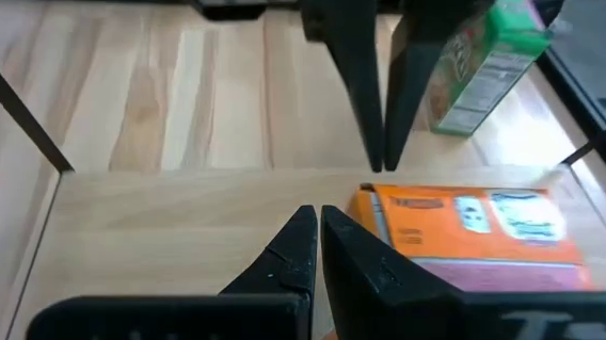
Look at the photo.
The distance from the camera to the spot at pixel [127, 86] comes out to 0.345 metres.
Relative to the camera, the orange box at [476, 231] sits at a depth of 0.112 metres.
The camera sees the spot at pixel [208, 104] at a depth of 0.346 metres.
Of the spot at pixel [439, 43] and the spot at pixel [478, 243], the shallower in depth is the spot at pixel [478, 243].
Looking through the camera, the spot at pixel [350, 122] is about 0.358 metres away.
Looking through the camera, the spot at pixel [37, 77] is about 0.338 metres away.
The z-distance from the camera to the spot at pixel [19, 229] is 0.254 metres.
